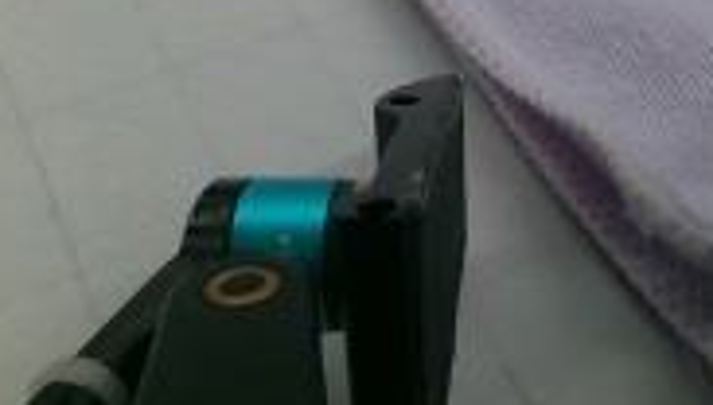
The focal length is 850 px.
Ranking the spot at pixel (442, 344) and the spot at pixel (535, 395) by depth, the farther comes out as the spot at pixel (535, 395).
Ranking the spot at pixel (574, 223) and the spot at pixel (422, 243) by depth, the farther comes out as the spot at pixel (574, 223).
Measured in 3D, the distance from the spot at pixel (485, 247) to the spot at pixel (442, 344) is 35mm.
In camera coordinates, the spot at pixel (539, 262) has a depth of 112mm.
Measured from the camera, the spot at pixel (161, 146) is 119mm away.
